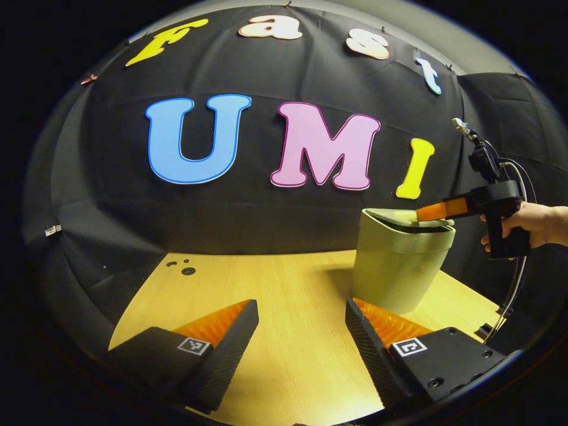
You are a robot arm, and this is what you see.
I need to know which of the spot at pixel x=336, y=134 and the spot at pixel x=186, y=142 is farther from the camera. the spot at pixel x=336, y=134
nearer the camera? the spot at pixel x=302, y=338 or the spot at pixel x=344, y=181 the spot at pixel x=302, y=338
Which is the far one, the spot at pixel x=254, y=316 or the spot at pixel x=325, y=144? the spot at pixel x=325, y=144
